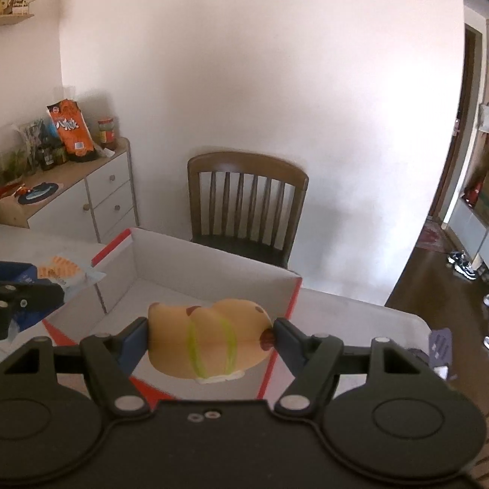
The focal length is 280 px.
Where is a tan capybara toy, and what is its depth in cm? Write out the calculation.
Pixel: (214, 343)
Opposite edges: (148, 344), (274, 337)
Size in the image = √((274 - 148)² + (344 - 337)²) = 126 px
Real size ≈ 6.0 cm
Distance = focal length · real size / size in the image = 280 · 6.0 / 126 = 13.3 cm
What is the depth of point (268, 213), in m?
1.083
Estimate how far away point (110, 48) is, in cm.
83.1
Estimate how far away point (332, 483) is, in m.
0.033
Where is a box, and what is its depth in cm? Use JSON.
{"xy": [147, 267], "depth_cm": 47.0}
